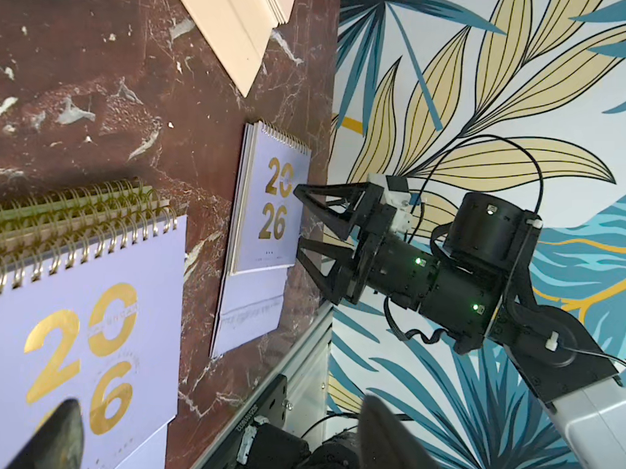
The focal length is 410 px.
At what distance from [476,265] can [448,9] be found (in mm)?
361

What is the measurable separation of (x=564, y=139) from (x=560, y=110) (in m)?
0.03

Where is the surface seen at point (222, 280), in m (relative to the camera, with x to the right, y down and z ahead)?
(-0.088, 0.040, 0.393)

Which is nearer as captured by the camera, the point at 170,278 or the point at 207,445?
the point at 170,278

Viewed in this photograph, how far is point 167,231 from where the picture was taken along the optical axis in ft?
0.78

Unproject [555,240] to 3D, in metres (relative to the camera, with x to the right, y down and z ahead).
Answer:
(0.305, 0.000, 0.634)

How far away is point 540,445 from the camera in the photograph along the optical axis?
0.71 meters

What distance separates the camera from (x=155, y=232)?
0.738 feet

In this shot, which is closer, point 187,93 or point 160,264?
point 160,264

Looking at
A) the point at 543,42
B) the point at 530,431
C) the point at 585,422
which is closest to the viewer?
the point at 585,422

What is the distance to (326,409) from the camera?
0.81m

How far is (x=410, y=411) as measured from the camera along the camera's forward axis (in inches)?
30.25

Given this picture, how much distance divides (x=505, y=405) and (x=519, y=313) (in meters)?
0.35

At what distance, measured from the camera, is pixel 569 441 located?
15.90 inches

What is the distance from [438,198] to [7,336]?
608mm

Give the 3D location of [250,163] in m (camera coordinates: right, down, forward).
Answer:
(-0.060, -0.063, 0.382)

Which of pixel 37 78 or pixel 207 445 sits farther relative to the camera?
pixel 207 445

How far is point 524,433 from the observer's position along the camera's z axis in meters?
0.71

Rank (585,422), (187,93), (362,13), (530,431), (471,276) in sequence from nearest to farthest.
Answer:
(187,93) < (585,422) < (471,276) < (362,13) < (530,431)

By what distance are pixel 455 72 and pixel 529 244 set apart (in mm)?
289

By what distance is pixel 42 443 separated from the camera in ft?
0.24

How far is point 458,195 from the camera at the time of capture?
65.9 cm

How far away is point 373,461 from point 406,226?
0.42 metres
